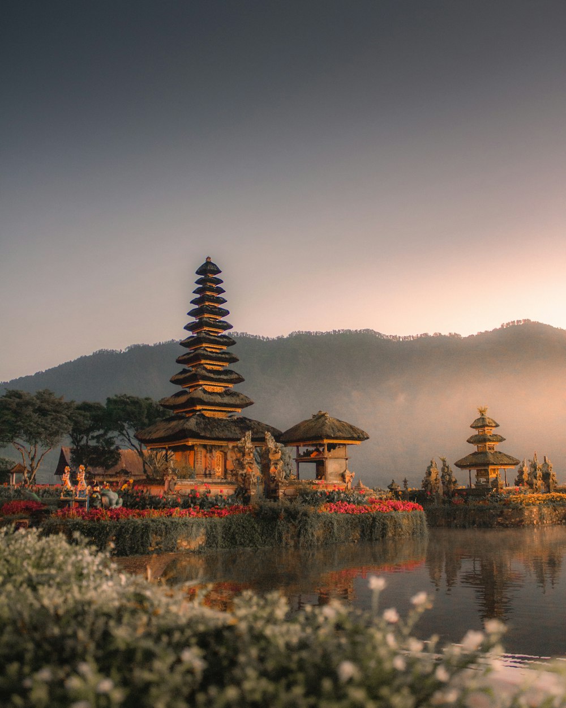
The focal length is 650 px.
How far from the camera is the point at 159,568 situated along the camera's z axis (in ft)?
44.1

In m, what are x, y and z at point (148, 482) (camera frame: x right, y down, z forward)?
(-5.41, 5.16, 26.09)

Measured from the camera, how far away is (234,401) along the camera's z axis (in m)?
42.2

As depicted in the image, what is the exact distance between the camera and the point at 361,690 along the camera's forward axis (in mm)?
3037

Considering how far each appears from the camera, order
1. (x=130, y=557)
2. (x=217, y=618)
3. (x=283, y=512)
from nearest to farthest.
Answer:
(x=217, y=618), (x=130, y=557), (x=283, y=512)

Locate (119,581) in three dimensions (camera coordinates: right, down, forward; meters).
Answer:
(-1.49, 2.07, 5.94)

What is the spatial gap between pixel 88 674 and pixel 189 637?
2.98ft

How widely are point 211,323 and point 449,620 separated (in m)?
37.6

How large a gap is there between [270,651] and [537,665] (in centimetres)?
338

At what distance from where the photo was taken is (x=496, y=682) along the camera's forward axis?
516cm

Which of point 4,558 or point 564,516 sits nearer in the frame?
point 4,558

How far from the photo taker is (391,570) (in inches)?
591

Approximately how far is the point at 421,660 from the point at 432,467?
3669cm

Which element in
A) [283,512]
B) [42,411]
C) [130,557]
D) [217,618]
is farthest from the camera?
[42,411]

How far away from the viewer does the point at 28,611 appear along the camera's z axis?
4324 mm

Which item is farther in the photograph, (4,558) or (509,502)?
(509,502)

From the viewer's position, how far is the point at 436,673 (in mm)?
3539

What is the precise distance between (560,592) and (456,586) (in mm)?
1839

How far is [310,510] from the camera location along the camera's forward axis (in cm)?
2145

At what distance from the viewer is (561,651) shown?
25.1 ft

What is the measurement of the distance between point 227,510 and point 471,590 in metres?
10.4

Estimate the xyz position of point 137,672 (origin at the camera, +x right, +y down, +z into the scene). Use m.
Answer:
(-0.72, 1.58, 3.24)

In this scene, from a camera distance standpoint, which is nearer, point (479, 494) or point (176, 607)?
point (176, 607)
